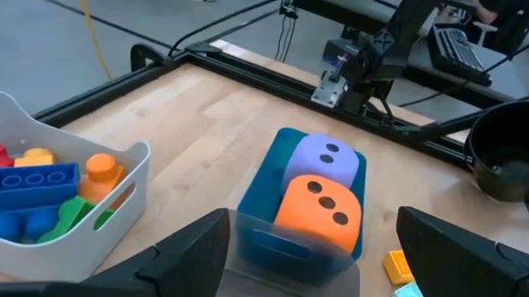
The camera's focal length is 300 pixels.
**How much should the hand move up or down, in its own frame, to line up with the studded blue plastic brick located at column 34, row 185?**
down: 5.2 cm

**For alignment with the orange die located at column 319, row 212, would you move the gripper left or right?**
right

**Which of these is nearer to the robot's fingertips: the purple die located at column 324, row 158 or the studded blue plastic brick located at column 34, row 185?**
purple die

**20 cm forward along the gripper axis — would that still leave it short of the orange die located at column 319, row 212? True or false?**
false

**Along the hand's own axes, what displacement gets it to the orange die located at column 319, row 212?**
right: 2.3 cm, then down: 8.4 cm, then forward: 15.4 cm

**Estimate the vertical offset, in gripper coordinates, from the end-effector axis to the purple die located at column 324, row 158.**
down: 5.6 cm

